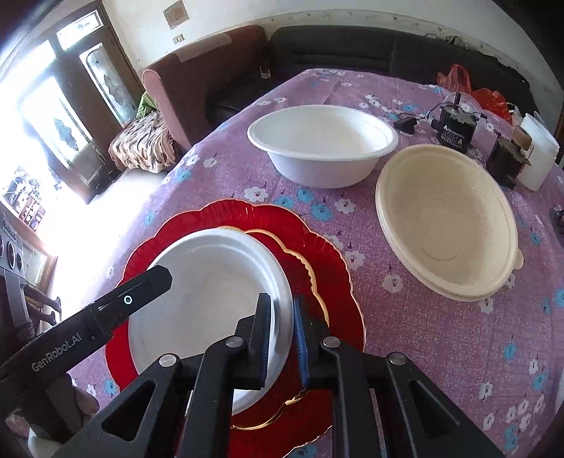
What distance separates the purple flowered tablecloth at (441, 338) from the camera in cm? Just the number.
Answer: 12.6
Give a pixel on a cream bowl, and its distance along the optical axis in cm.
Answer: (448, 218), 17.0 cm
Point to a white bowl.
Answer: (324, 144)
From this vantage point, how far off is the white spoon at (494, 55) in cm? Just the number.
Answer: Not found.
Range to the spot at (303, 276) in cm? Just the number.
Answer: 14.9
